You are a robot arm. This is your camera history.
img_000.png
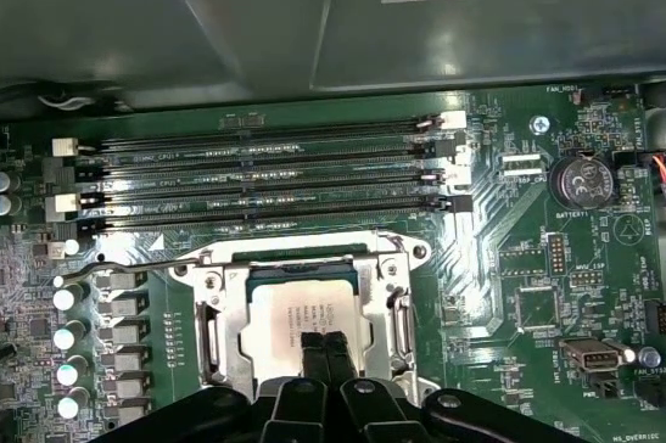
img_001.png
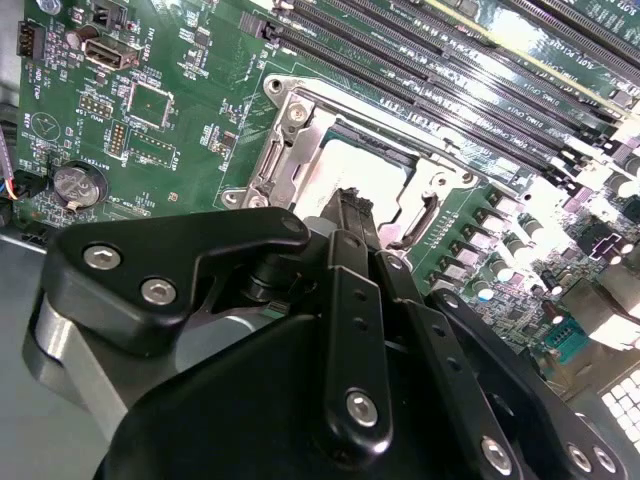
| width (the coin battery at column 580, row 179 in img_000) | 0.9 inches. |
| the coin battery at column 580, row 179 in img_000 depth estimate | 7.3 inches. |
